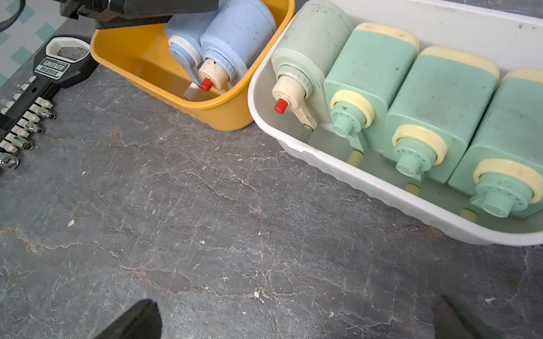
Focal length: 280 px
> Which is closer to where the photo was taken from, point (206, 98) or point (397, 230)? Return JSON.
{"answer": "point (397, 230)"}
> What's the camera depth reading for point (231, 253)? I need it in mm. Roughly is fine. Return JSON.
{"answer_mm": 265}
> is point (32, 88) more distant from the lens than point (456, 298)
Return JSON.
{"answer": true}
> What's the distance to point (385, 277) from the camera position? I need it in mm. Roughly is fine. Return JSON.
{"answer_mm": 216}
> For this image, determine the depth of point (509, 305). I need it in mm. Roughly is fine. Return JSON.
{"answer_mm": 184}
